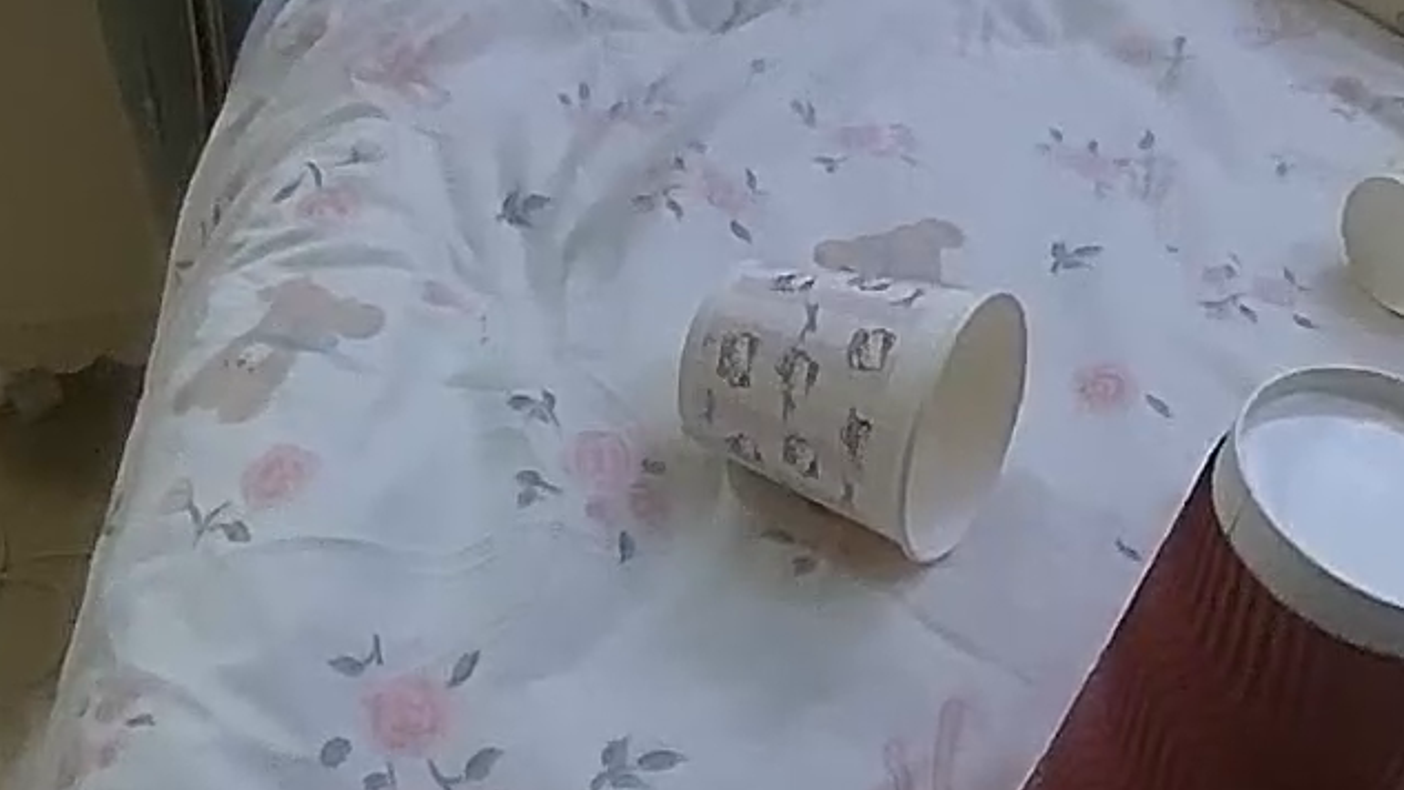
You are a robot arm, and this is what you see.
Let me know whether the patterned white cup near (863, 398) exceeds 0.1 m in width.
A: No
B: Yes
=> A: No
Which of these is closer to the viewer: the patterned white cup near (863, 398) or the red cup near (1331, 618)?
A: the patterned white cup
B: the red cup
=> B: the red cup
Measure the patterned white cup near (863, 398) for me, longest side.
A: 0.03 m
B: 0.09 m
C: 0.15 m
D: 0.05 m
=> B: 0.09 m
